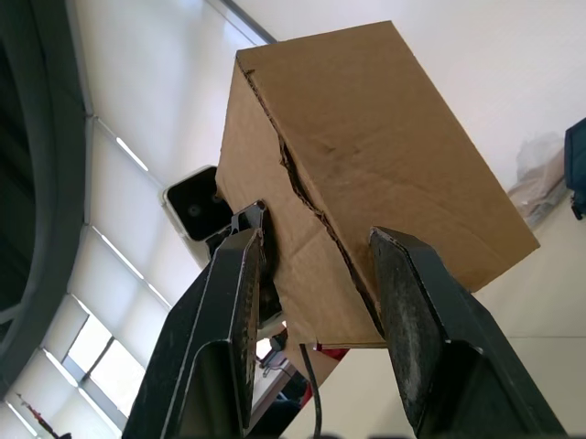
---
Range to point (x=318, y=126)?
Point (x=318, y=126) sits about 4.6 inches away.
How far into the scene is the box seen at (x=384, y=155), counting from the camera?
It's roughly 4.7 inches from the lens.
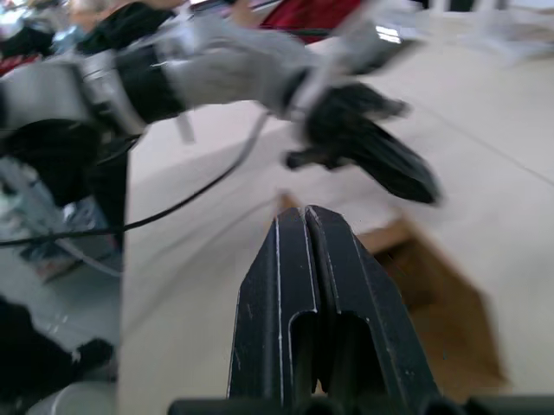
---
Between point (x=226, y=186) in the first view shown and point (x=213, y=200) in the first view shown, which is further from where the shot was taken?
The more distant is point (x=213, y=200) in the first view shown.
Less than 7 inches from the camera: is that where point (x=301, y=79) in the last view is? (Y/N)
N
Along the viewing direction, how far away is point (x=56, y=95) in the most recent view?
9.0 inches or so.
